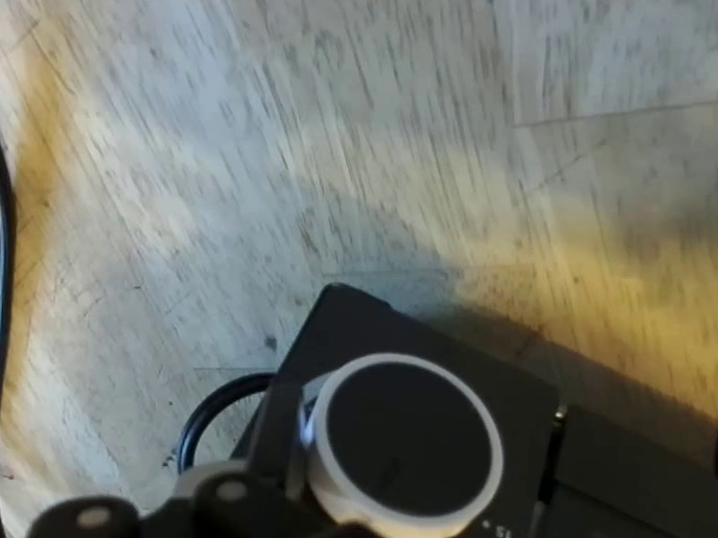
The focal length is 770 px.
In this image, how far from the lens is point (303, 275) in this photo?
24.9 centimetres

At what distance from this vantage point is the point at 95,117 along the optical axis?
0.791 feet

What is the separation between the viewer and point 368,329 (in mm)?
203

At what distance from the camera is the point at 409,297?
0.241 metres

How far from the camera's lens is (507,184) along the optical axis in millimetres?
209

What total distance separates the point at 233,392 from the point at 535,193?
0.118 m

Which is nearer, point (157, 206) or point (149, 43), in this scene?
point (149, 43)

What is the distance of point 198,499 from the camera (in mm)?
111

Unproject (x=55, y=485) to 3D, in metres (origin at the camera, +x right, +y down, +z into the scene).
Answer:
(-0.148, 0.106, 0.373)

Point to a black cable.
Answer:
(5,190)

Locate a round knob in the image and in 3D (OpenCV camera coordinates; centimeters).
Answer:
(409, 440), at (1.1, 3.7, 16.3)

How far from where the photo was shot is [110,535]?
0.331 feet

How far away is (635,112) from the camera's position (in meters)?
0.188

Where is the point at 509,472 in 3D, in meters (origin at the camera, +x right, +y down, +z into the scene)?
(0.037, 0.050, 0.185)

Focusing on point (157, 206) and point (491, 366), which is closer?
point (491, 366)

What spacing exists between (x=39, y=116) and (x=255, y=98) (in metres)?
0.078

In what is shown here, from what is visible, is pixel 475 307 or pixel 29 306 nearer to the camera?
pixel 475 307

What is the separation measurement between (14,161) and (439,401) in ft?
0.574

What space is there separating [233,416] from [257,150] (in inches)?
4.65
